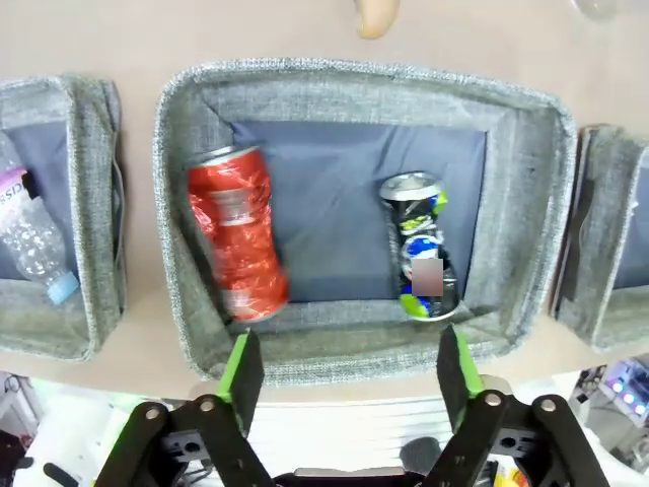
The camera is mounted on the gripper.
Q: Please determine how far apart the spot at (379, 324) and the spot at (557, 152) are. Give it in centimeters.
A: 21.4
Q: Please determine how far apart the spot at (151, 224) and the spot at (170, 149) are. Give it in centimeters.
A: 10.6
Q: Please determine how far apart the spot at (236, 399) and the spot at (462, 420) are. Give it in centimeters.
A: 7.0
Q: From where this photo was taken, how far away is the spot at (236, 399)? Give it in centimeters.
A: 11.0
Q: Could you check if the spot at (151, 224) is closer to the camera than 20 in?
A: Yes
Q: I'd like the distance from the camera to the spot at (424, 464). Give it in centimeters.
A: 56.9
